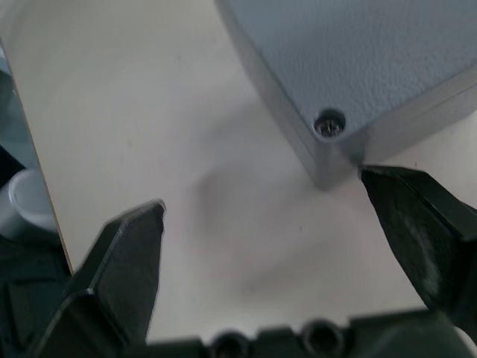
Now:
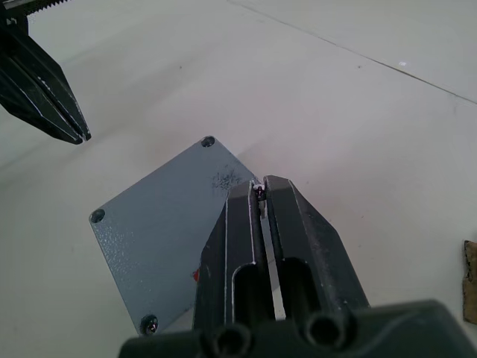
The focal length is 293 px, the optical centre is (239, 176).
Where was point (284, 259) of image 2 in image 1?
on the gripper
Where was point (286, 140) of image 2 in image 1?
out of view
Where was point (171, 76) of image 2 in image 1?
out of view
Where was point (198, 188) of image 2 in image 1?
out of view
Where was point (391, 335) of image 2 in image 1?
on the gripper
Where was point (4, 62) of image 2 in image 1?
out of view
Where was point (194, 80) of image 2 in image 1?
out of view
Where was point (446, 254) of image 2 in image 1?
out of view
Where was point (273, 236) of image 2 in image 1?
on the gripper
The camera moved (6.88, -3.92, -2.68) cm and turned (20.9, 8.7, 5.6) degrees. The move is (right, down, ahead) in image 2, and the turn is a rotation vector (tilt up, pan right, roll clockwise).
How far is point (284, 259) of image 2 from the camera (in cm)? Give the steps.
Match in image 1: it moves with the camera, so can't triangulate
Depth ≈ 6.2 cm
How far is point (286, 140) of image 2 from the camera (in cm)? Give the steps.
Match in image 1: out of view, so can't triangulate
Depth ≈ 22.6 cm
